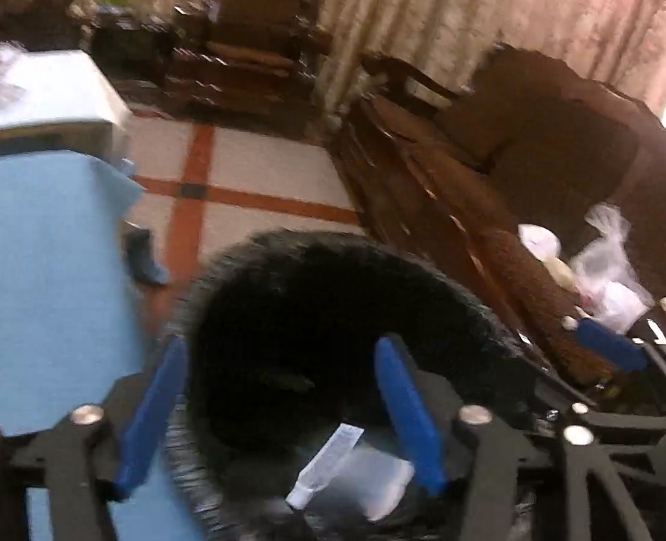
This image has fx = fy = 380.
Q1. How do point [378, 95] and the blue table near [21, 264] compare, which is closer to the camera?
A) point [378, 95] B) the blue table near [21, 264]
A1. B

Q2. How do the black-lined trash bin near [218, 289] and point [172, 100] compare, which is closer to the camera?
A) the black-lined trash bin near [218, 289] B) point [172, 100]
A2. A

Q3. How do point [20, 192] and point [64, 369] compare, which is closer to the camera?
A) point [20, 192] B) point [64, 369]
A3. B

Q4. How do point [422, 157] and point [487, 149] compare, which is closer to the camera?
A) point [422, 157] B) point [487, 149]
A4. A

Q5. what is distance between point [378, 95] and point [20, 192]
A) 171.0 centimeters B) 104.3 centimeters
A5. A

Q6. What distance is point [287, 289] from the camera at?
A) 57.9 centimeters B) 92.7 centimeters C) 148.6 centimeters D) 36.1 centimeters
A6. D

